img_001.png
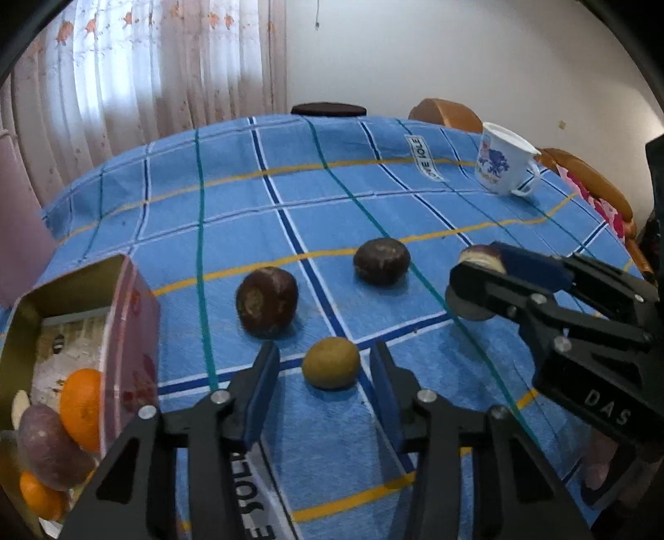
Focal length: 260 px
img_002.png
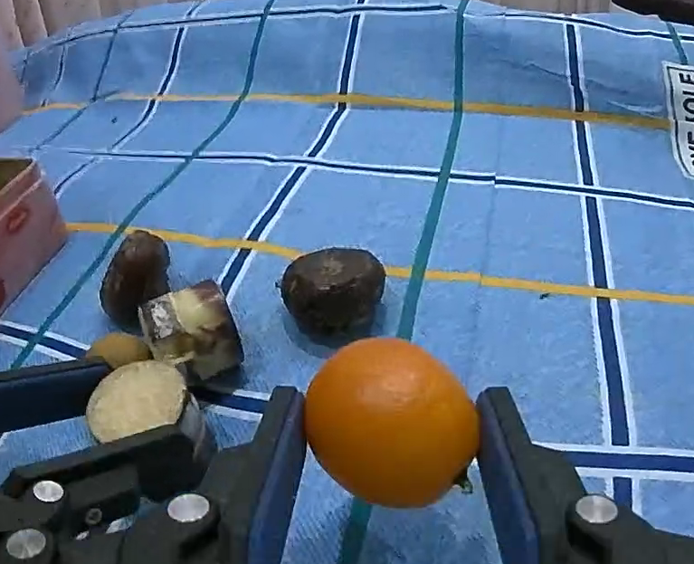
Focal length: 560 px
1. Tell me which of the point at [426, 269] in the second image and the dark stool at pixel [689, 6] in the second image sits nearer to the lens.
The point at [426, 269] in the second image
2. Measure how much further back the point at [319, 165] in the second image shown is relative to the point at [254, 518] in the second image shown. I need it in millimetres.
223 mm
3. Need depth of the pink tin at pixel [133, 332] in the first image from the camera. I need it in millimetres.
107 mm
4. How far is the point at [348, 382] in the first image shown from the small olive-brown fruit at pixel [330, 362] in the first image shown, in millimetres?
19 mm
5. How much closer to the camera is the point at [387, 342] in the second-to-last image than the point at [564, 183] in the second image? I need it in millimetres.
127 mm
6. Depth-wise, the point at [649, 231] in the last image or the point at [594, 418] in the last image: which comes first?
The point at [594, 418] in the last image
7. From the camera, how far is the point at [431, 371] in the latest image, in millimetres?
113 mm
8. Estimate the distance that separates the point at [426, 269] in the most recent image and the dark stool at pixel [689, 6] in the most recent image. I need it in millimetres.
1874 mm
